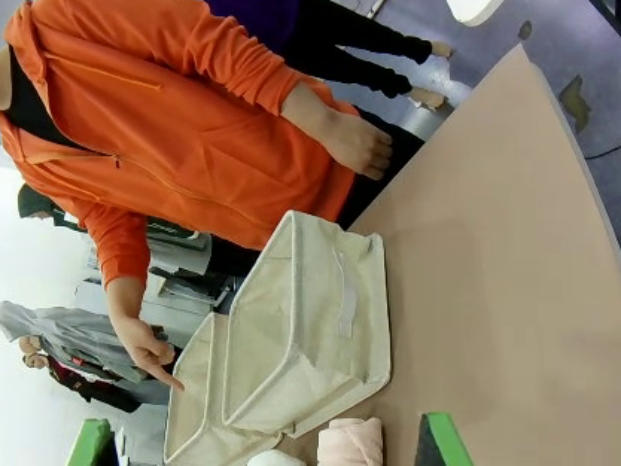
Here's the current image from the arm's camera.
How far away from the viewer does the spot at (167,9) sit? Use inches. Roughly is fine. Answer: 31 in from the camera.
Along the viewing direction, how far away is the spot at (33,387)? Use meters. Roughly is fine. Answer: Maybe 4.73 m.
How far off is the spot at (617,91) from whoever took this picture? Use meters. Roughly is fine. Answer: 1.43 m, roughly.
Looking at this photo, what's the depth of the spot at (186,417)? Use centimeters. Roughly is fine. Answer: The spot at (186,417) sits about 104 cm away.
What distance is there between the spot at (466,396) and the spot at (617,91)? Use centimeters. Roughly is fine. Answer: Roughly 137 cm.
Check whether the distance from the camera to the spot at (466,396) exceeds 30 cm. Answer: yep
